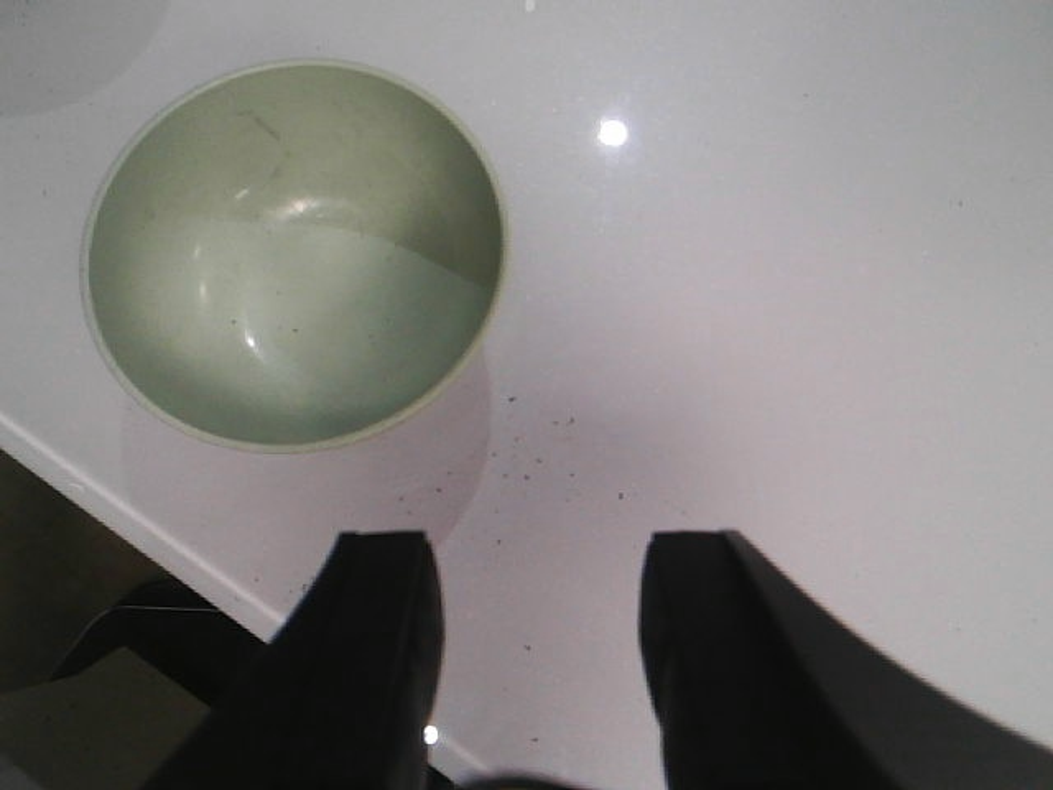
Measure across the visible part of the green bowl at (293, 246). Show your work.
Physical size ≈ 12.8 cm
Opposite edges: (84, 255), (502, 255)
Apparent size = 502 − 84 = 418 px
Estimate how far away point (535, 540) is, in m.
0.293
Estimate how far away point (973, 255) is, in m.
0.322
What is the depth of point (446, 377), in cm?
24.1
